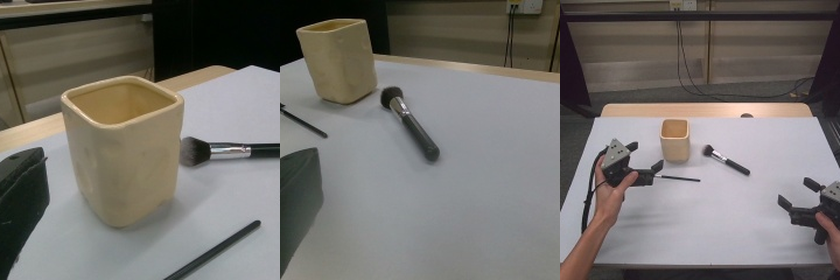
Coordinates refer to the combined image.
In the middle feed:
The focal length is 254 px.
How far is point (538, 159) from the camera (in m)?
0.248
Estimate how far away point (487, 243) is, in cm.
18.1
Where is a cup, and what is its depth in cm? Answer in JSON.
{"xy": [338, 57], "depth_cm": 34.7}
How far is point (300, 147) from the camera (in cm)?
30.4
